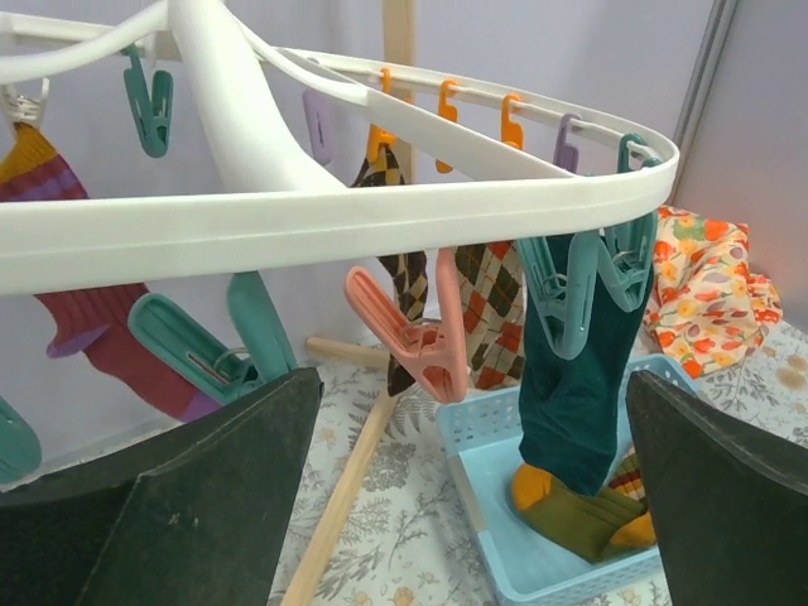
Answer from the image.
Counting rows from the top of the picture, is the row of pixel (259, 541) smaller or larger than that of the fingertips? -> larger
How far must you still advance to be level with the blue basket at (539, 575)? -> roughly 5.5 cm
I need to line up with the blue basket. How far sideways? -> right by 5.8 cm
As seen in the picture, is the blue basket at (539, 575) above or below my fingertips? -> below
